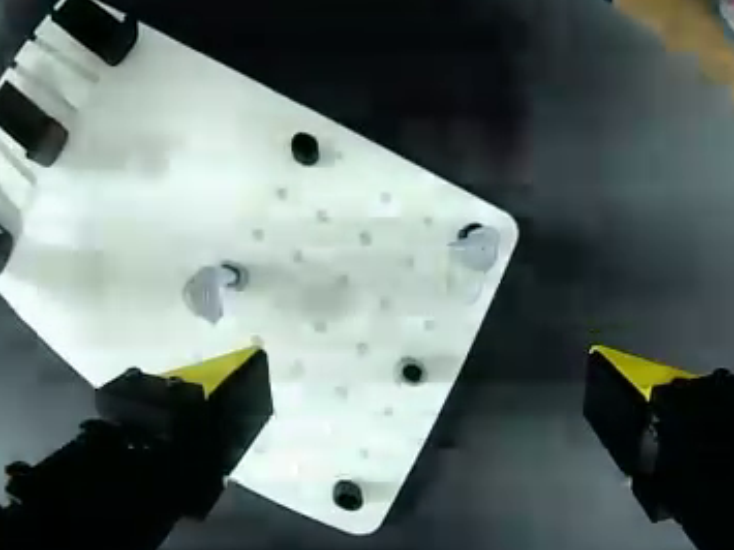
point (509, 174) / the earbud at (472, 245) distance: 4.4 centimetres
sensor-to-earbud at (472, 245) distance: 18.5 centimetres
Euclidean point (433, 191)–point (596, 65): 13.6 centimetres
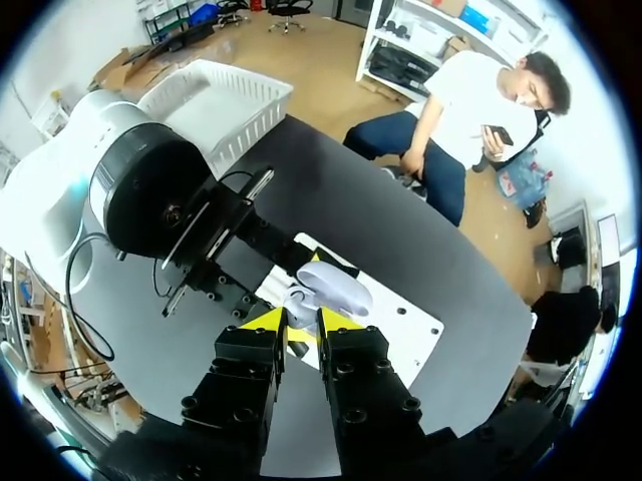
point (198, 182) / the earbud case at (336, 291) distance: 9.7 centimetres
sensor-to-earbud case at (336, 291) distance: 10.6 centimetres
Euclidean point (279, 299)–point (373, 277): 14.7 centimetres
